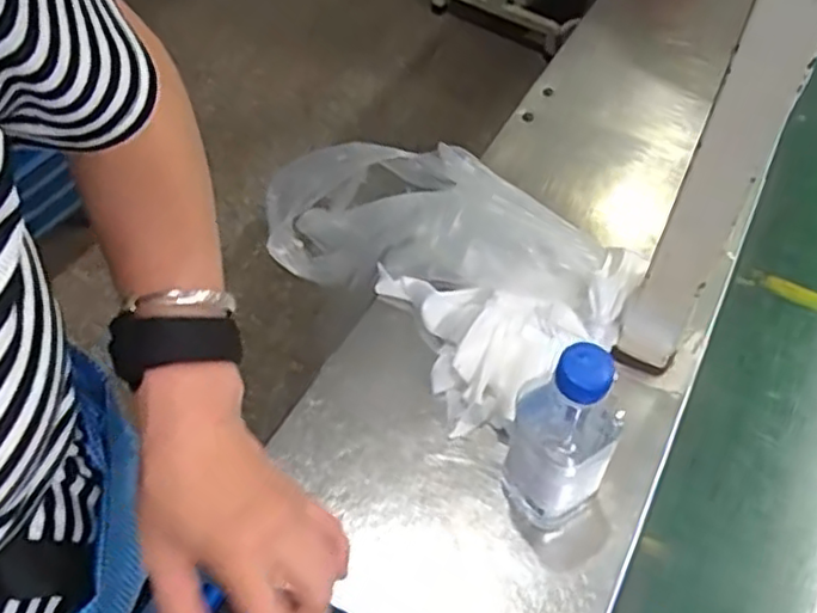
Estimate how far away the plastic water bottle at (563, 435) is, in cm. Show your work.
Edges: (593, 343), (533, 524)
Actual span ≈ 12.3 cm
Span in pixels = sqrt((593 - 533)^2 + (524 - 343)^2) = 191 px
Focal length ≈ 770 px
Distance = focal length * actual span / span in pixels = 770 * 12.3 / 191 = 49.6 cm
